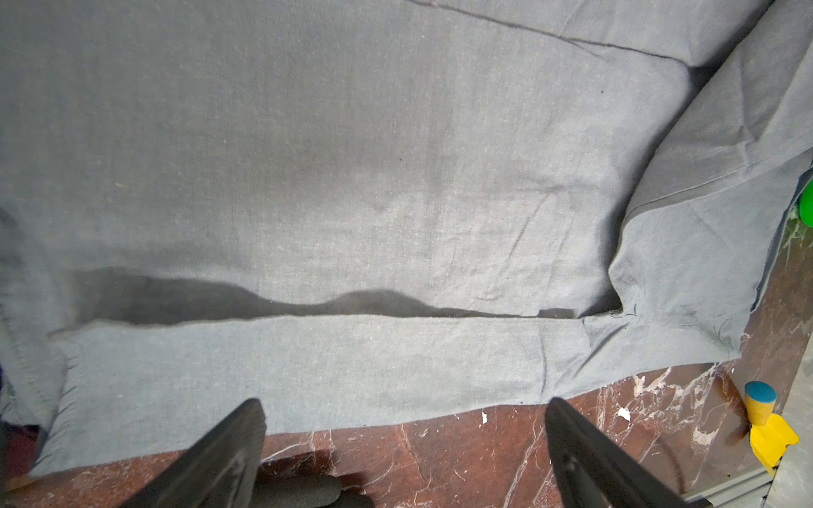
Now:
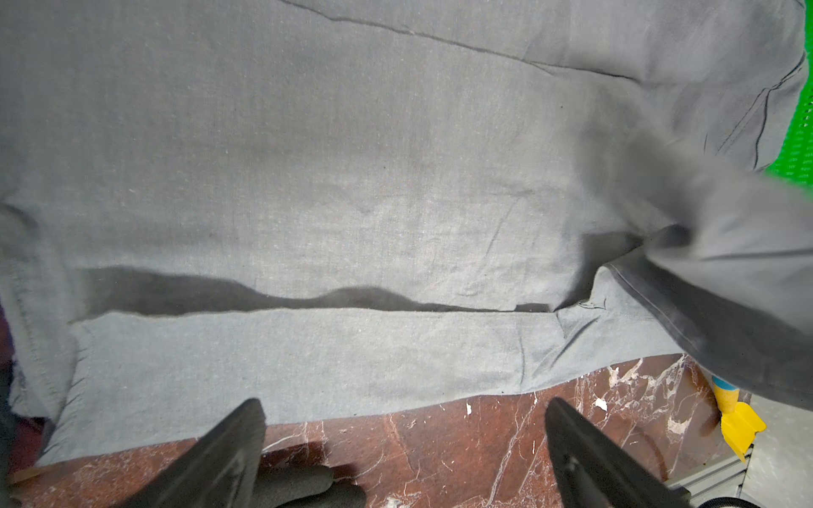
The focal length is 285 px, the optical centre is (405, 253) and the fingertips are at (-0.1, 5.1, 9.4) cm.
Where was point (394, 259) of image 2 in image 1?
[409, 260]
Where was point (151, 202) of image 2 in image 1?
[141, 199]
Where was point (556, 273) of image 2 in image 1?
[584, 276]
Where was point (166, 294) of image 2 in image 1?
[161, 298]
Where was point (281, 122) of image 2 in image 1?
[287, 108]
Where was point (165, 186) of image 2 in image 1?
[156, 180]
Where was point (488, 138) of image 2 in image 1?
[516, 127]
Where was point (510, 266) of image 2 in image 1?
[535, 268]
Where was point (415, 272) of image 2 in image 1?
[432, 275]
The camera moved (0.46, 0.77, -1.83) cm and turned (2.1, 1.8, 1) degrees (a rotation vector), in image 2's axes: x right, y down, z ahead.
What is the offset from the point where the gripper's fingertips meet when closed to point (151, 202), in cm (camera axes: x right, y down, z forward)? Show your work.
In image 1: (141, 199)
Lens distortion: small
With the camera's turn undone = (141, 199) rotated by (-2.1, -1.8, -1) degrees = (125, 213)
Shift in x = 125 - 151 = -26 px
Pixels from centre = 125 - 405 = -280 px
Depth = (focal length * move right - pixels from centre * move ahead) / shift = (285 * 0.46 - (-280) * (-1.83)) / (-26) = (131.1 - 512.4) / (-26) = -381.3 / (-26) = 14.7 cm
Right of the camera: about -13.1 cm
Down from the camera: about -2.4 cm
Offset = (right, down, depth) - fingertips = (-13.1, -2.4, 14.7) - (-0.1, 5.1, 9.4) = (-13.0, -7.5, 5.3) cm
Between the fingers? no
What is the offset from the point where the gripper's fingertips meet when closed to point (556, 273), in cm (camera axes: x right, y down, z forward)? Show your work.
In image 1: (584, 276)
Lens distortion: small
With the camera's turn undone = (584, 276) rotated by (-2.1, -1.8, -1) degrees = (573, 283)
Shift in x = 573 - 556 = 17 px
Pixels from centre = 573 - 405 = 168 px
Depth = (focal length * move right - pixels from centre * move ahead) / shift = (285 * 0.46 - 168 * (-1.83)) / 17 = (131.1 - (-307.44)) / 17 = 438.54 / 17 = 25.8 cm
Right of the camera = (x - centre x) * depth / focal length = (556 - 405) * 25.8 / 285 = 13.7 cm
Down from the camera = (y - centre y) * depth / focal length = (273 - 253) * 25.8 / 285 = 1.8 cm
Offset = (right, down, depth) - fingertips = (13.7, 1.8, 25.8) - (-0.1, 5.1, 9.4) = (13.8, -3.3, 16.4) cm
Between the fingers? no
